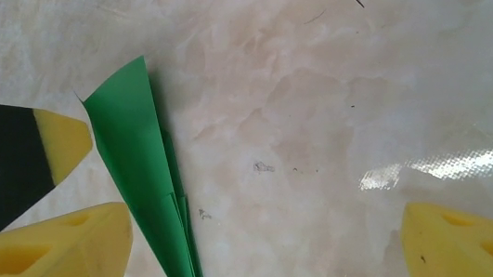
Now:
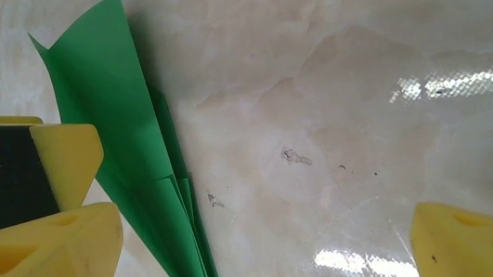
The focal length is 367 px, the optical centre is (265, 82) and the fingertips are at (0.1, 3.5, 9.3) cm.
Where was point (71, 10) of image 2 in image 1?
[101, 74]
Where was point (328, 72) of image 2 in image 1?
[284, 101]
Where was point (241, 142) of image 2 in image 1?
[225, 162]
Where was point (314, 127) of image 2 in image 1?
[276, 142]
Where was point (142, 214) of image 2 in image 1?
[146, 229]
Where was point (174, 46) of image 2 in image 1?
[179, 94]
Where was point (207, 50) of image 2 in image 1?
[203, 95]
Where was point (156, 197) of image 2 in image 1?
[158, 214]
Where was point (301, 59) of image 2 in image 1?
[267, 93]
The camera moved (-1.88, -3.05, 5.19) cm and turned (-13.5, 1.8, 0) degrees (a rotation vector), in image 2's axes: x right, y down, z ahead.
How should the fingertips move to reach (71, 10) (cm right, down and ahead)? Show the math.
In image 1: (101, 74)
Lens distortion: small
Corrected for the turn = (101, 74) rotated by (13.5, -1.8, 0) degrees = (81, -15)
Parallax in y = -15 − 10 = -25 px
Pixels from centre = -15 − 82 = -97 px
Depth = (focal length × move down − pixels from centre × move ahead) ÷ parallax = (367 × (-3.05) − (-97) × 5.19) ÷ (-25) = (-1119.35 − (-503.43)) ÷ (-25) = -615.92 ÷ (-25) = 24.6 cm
Right of the camera ≈ -13.1 cm
Down from the camera ≈ -4.9 cm
Offset = (right, down, depth) − fingertips = (-13.1, -4.9, 24.6) − (0.1, 3.5, 9.3) = (-13.2, -8.4, 15.3) cm
Would the fingertips close on that exact spot? no
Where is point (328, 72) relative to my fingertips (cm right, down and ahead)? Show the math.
In image 1: (284, 101)
Lens distortion: small
Corrected for the turn = (284, 101) rotated by (13.5, -1.8, 0) degrees = (273, 14)
Parallax in y = 14 − 72 = -58 px
Pixels from centre = 14 − 82 = -68 px
Depth = (focal length × move down − pixels from centre × move ahead) ÷ parallax = (367 × (-3.05) − (-68) × 5.19) ÷ (-58) = (-1119.35 − (-352.92)) ÷ (-58) = -766.43 ÷ (-58) = 13.2 cm
Right of the camera = (x − centre x) × depth ÷ focal length = (328 − 265) × 13.2 ÷ 367 = 2.3 cm
Down from the camera = (y − centre y) × depth ÷ focal length = (72 − 82) × 13.2 ÷ 367 = -0.4 cm
Offset = (right, down, depth) − fingertips = (2.3, -0.4, 13.2) − (0.1, 3.5, 9.3) = (2.2, -3.9, 3.9) cm
Would the fingertips close on that exact spot? no
